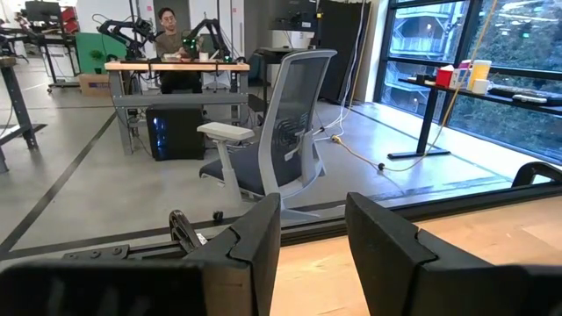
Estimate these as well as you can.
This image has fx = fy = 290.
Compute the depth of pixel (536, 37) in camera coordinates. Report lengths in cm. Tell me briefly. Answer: From the viewpoint of this photo, pixel (536, 37) is 247.6 cm away.
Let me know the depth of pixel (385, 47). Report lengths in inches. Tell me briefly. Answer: The depth of pixel (385, 47) is 141.2 in.
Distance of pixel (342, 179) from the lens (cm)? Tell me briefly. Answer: The camera is separated from pixel (342, 179) by 206.2 cm.
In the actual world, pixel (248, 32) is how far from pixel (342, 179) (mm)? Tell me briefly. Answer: The segment joining pixel (248, 32) and pixel (342, 179) has a length of 1726 mm.
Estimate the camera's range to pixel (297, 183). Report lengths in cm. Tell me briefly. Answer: Measured from the camera, pixel (297, 183) is 126.5 cm away.
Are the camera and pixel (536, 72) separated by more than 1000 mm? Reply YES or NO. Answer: YES
